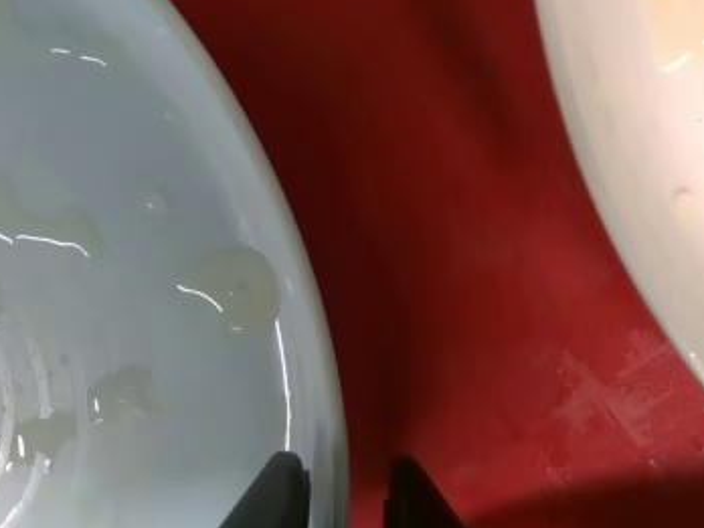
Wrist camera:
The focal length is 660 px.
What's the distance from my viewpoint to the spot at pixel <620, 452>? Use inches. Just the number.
3.8
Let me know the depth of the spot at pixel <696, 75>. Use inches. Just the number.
3.0
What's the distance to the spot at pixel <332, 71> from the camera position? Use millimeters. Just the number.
93
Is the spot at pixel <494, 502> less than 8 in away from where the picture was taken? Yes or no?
Yes
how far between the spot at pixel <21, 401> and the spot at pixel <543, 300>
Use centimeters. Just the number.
9.0
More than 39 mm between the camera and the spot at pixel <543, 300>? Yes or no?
Yes
